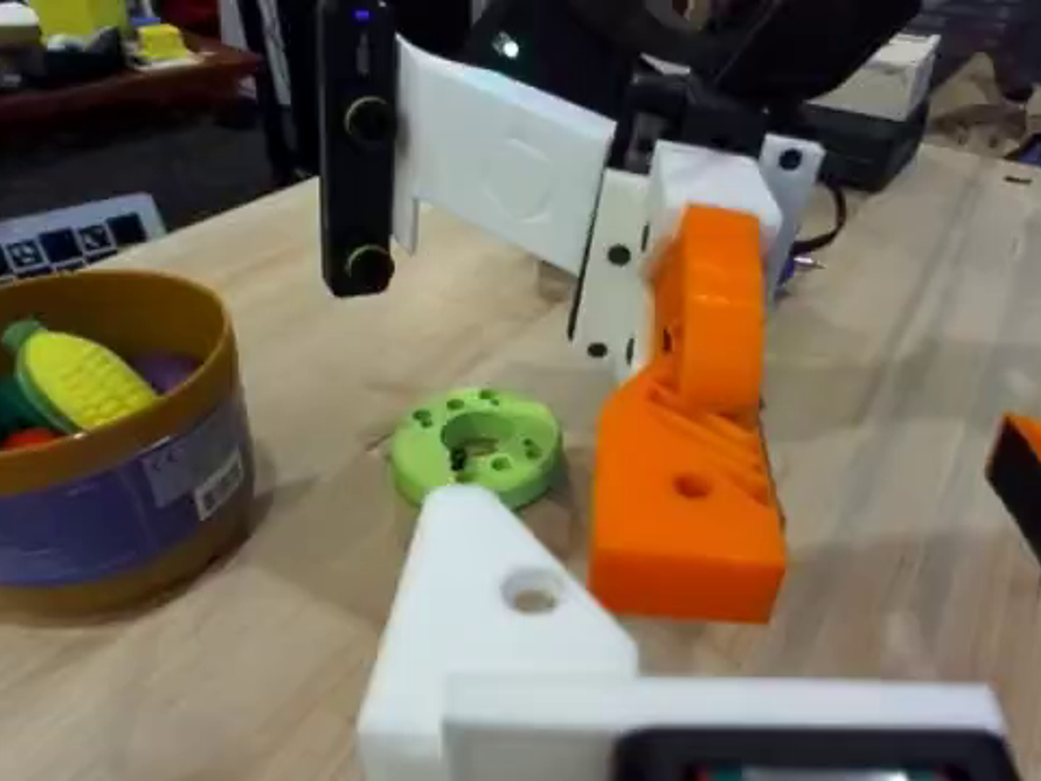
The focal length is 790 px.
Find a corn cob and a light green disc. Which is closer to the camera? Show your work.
Corn cob: at (74, 374), depth ~ 31.9 cm
Light green disc: at (476, 443), depth ~ 43.2 cm
Comparison: 31.9 < 43.2
Closer to the camera: corn cob
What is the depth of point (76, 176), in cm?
291.6
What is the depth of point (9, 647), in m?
0.32
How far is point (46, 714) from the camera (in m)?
0.30
